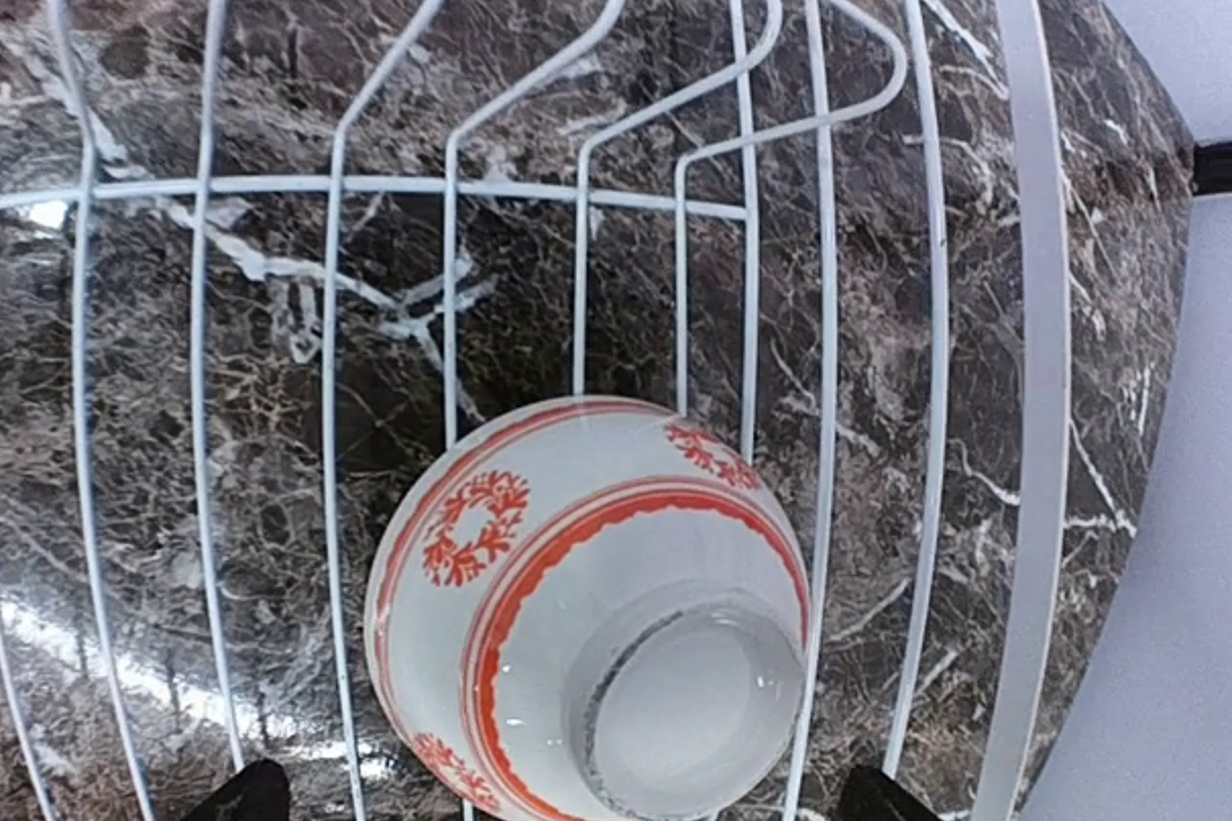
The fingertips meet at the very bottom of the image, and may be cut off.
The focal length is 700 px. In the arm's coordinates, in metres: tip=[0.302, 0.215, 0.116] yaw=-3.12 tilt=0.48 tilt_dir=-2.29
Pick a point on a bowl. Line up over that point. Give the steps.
Bowl: at (587, 620)
Going straight down, the gripper lands at: (506, 720)
Error right in the image: about 0.014 m
Error up in the image: about 0.020 m
Image right, in the arm's axes = (cos(yaw), sin(yaw)) = (cos(-3.12), sin(-3.12)) = (-1.000, -0.022)
Image up, in the arm's axes = (-sin(yaw), cos(yaw)) = (0.022, -1.000)
Move = error right * image right + error up * image up = 0.014 * (-1.000, -0.022) + 0.020 * (0.022, -1.000) = (-0.014, -0.020) m
Goal = tip + move = (0.302, 0.215) + (-0.014, -0.020) = (0.288, 0.195) m
Distance to move = sqrt((-0.014)^2 + (-0.020)^2) = 0.024 m
Lined up before the move (within 0.02 m)? 0.024 >= 0.02, so no
